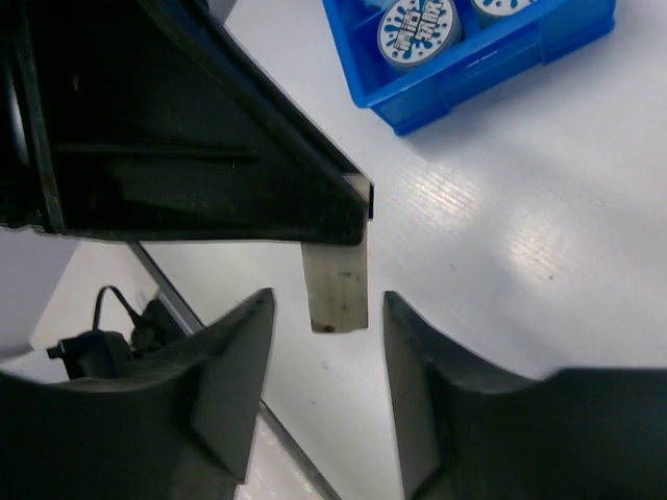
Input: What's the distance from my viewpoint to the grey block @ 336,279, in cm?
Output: 13cm
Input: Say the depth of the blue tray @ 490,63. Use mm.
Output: 300mm
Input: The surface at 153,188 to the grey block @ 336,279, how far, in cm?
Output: 6cm
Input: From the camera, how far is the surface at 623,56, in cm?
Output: 31cm
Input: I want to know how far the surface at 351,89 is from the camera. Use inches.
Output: 13in
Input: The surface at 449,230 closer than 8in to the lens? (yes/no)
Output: no
